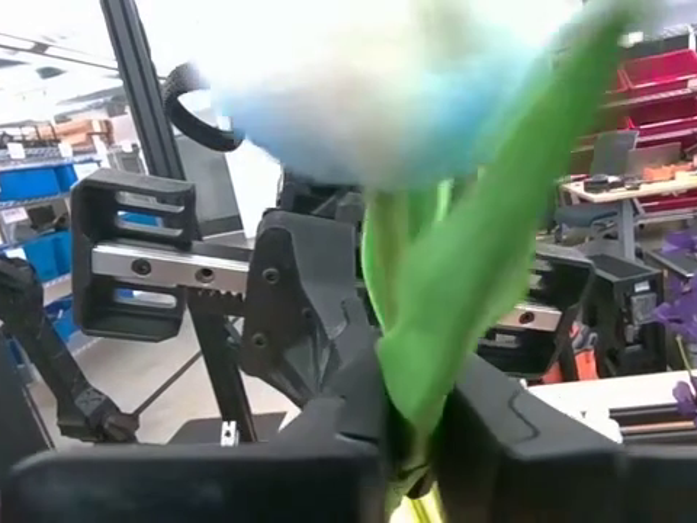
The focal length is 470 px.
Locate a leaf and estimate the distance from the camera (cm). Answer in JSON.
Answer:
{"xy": [410, 413], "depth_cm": 7.4}

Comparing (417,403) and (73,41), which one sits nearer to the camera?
(417,403)

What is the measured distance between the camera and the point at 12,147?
3413 mm

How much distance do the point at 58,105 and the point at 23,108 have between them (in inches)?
9.78

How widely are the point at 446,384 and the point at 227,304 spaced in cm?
10.8

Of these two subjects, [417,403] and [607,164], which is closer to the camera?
[417,403]

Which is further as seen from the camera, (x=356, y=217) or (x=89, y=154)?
(x=89, y=154)

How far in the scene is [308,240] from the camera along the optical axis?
0.136 m

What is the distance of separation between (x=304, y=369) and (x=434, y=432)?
7.1cm

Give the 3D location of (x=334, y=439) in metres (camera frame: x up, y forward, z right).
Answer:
(-0.022, 0.058, -0.002)

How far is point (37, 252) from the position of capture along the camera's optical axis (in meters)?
3.261

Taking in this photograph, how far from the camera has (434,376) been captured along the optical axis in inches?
2.79

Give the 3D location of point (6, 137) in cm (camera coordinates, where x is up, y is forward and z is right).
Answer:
(88.5, 339.6, -243.5)

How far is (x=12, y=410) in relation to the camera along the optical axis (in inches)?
95.89

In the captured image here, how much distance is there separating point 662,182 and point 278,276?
126.15 inches

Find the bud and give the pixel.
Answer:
(384, 87)

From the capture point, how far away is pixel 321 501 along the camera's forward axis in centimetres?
3.5

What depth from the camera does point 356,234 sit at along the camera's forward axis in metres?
0.141

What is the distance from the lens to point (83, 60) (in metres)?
3.868
